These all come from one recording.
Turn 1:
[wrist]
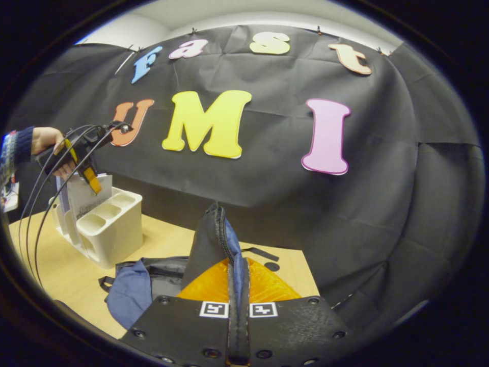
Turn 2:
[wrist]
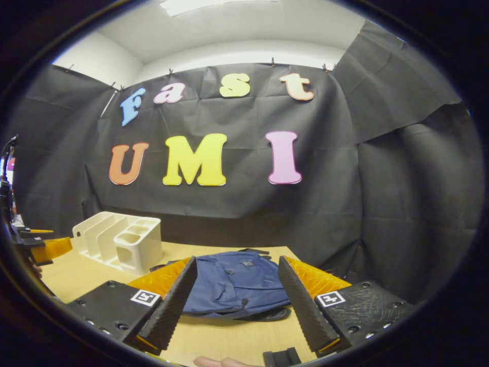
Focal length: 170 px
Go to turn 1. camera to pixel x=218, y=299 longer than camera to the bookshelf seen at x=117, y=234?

No.

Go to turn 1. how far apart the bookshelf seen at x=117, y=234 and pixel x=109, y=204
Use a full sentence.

In the real scene, the bookshelf seen at x=117, y=234 and pixel x=109, y=204 are separated by 11.8 centimetres, point to point.

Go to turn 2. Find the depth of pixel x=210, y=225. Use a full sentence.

Relative to the camera, pixel x=210, y=225 sits at a depth of 78.7 centimetres.

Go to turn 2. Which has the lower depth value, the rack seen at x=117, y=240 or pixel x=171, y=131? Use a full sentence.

Between the rack seen at x=117, y=240 and pixel x=171, y=131, the one that comes first in depth is the rack seen at x=117, y=240.

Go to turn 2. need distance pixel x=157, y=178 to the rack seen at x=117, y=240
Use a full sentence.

The actual distance between pixel x=157, y=178 and the rack seen at x=117, y=240 is close to 49.3 centimetres.

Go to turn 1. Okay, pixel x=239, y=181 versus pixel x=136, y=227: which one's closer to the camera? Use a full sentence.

Of the two, pixel x=239, y=181 and pixel x=136, y=227, the one nearest the camera is pixel x=136, y=227.

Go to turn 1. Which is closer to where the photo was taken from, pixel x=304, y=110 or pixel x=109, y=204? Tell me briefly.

Depth-wise, of pixel x=304, y=110 and pixel x=109, y=204, the nearer is pixel x=109, y=204.

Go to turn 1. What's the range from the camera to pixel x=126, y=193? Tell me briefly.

Pixel x=126, y=193 has a depth from the camera of 45.1 centimetres.

